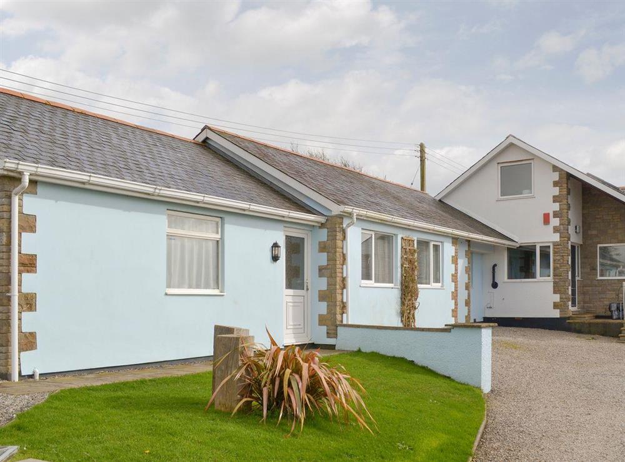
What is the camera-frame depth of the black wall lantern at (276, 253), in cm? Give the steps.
Opposite edges: (276, 241), (276, 262)
Actual size across the view ≈ 38.9 cm
Apparent size = 262 − 241 = 21 px
Focal length ≈ 660 px
Depth = focal length × actual size / apparent size = 660 × 38.9 / 21 = 1222.6 cm
